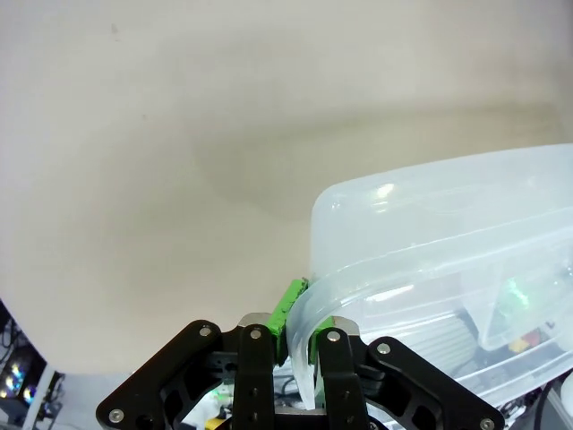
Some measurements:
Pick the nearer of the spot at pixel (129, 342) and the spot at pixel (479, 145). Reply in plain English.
The spot at pixel (479, 145), I think.

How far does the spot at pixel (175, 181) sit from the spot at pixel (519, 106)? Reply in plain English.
About 40.7 centimeters apart.

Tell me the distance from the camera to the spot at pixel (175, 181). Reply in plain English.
Roughly 30.6 centimeters.

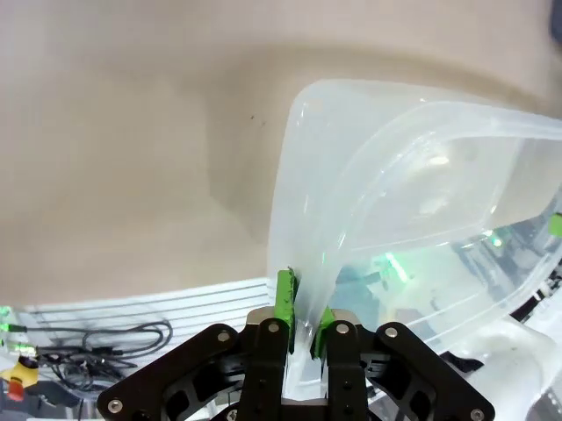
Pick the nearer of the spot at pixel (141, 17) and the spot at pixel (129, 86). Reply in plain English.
The spot at pixel (141, 17), I think.

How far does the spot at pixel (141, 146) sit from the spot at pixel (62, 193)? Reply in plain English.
About 6.5 centimeters apart.

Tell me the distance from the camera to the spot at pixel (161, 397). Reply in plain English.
Roughly 7.9 centimeters.

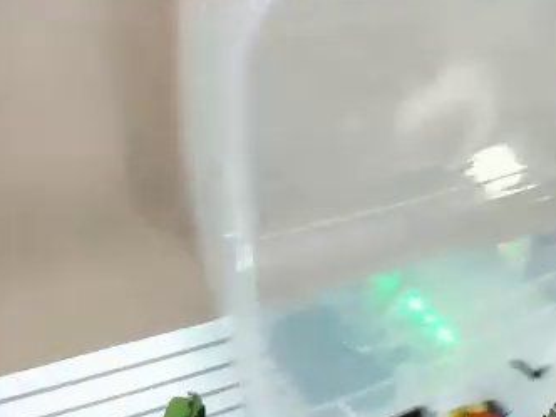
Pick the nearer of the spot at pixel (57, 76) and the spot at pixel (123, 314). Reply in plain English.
The spot at pixel (57, 76), I think.

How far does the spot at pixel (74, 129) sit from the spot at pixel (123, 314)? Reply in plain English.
About 10.1 centimeters apart.

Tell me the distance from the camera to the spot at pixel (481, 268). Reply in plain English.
Roughly 41.1 centimeters.

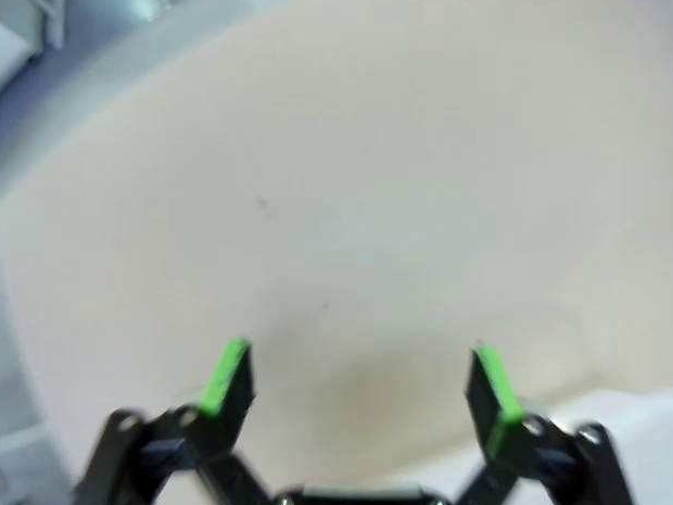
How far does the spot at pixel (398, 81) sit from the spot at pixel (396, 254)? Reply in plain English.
About 13.9 centimeters apart.

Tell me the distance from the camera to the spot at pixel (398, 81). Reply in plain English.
Roughly 29.4 centimeters.

